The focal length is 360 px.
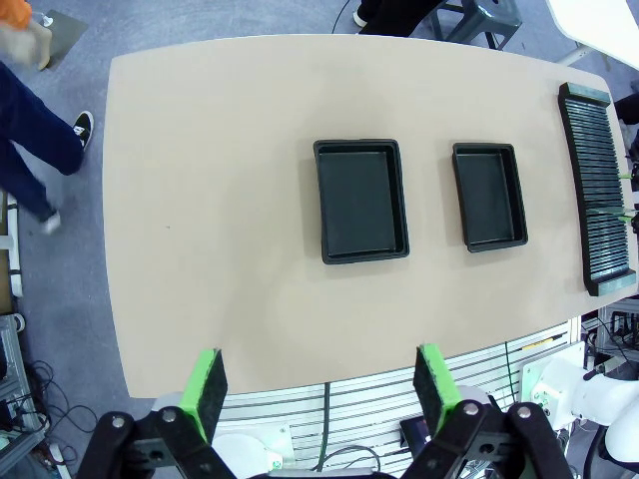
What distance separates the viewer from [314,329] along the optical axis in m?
0.557

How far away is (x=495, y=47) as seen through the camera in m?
1.376

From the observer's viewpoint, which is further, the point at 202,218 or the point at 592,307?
the point at 592,307

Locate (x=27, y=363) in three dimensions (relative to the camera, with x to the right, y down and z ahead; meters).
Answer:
(-1.397, 0.573, 1.237)

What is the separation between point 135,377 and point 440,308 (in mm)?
530

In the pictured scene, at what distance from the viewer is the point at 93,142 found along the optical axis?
129.7 cm

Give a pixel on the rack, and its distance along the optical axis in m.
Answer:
(598, 191), 0.638 m

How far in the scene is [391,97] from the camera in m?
0.585

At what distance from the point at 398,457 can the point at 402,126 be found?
71.3cm

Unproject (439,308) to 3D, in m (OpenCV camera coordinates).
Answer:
(0.207, 0.112, 0.591)

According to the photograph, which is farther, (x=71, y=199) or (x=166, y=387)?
(x=71, y=199)

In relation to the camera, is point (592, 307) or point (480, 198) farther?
point (592, 307)

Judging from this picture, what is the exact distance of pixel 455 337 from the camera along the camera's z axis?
595 millimetres

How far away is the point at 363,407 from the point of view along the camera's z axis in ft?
2.324

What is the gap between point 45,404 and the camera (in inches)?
49.09

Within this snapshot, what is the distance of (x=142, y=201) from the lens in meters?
0.519

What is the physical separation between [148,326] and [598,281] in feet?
2.912

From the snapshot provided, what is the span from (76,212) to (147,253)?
1103 millimetres
